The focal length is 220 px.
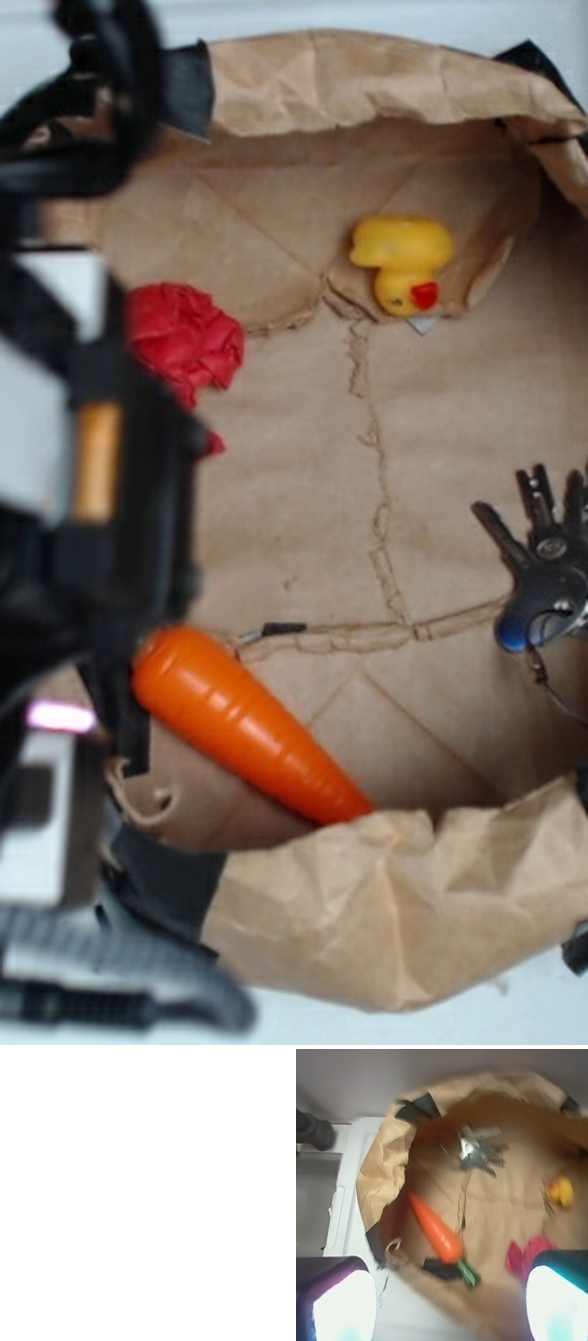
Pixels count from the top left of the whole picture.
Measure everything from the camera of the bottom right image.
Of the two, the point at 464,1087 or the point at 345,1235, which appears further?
the point at 345,1235

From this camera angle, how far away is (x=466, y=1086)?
0.191 m

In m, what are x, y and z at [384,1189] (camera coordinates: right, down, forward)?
(-0.043, -0.004, 0.161)

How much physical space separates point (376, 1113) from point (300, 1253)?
0.223m

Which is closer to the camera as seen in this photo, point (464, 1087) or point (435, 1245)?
point (464, 1087)

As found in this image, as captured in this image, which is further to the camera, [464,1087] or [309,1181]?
[309,1181]

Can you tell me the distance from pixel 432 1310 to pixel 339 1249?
0.138m

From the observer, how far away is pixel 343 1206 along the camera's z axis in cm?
28.1

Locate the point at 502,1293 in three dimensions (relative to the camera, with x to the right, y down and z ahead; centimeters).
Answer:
(6.9, 11.4, 24.3)

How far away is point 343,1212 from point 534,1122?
0.871ft

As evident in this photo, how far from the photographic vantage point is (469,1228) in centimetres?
26.3

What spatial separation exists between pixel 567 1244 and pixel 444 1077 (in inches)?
9.44

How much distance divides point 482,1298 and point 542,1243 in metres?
0.094

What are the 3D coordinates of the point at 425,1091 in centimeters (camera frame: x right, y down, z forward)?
(-1.5, -9.1, 18.7)

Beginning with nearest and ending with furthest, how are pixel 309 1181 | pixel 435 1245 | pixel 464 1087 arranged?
pixel 464 1087, pixel 435 1245, pixel 309 1181

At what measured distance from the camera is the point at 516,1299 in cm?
24.0

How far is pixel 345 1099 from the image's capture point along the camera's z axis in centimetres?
27.8

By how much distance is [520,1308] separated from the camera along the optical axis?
0.237m

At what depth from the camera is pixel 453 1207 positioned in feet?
0.884

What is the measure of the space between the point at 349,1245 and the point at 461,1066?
24.6 centimetres

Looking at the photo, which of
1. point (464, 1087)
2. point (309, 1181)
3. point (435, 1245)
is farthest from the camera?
point (309, 1181)

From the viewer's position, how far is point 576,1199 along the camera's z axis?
10.16 inches

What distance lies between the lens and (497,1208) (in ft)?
0.879
